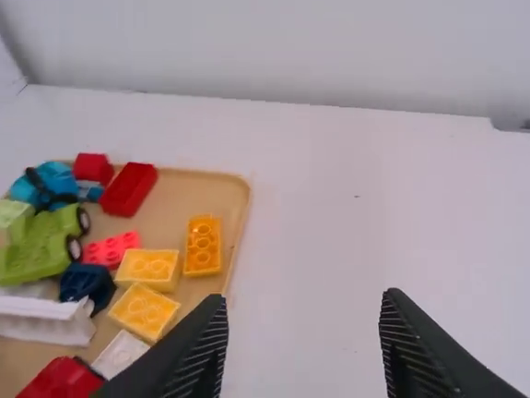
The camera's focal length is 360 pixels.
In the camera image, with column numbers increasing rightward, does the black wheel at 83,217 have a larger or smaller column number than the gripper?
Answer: Smaller
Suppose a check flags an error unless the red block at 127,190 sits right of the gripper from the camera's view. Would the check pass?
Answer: No
